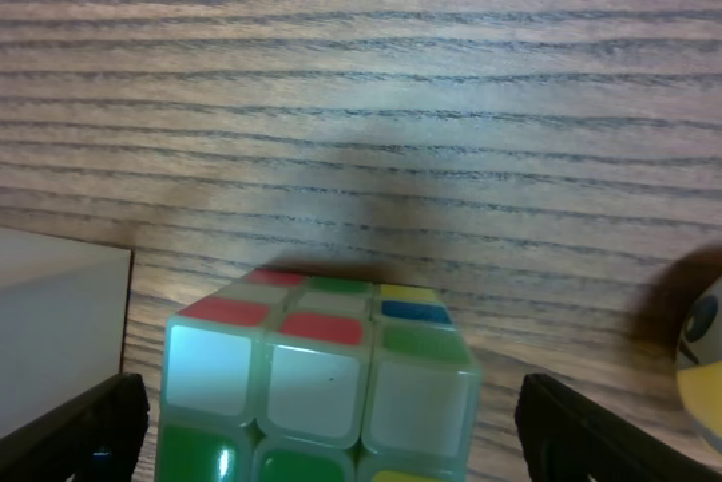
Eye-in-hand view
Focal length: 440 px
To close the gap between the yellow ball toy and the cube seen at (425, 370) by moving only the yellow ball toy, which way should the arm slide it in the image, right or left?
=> left
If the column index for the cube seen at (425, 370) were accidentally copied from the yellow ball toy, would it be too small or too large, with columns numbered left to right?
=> too large
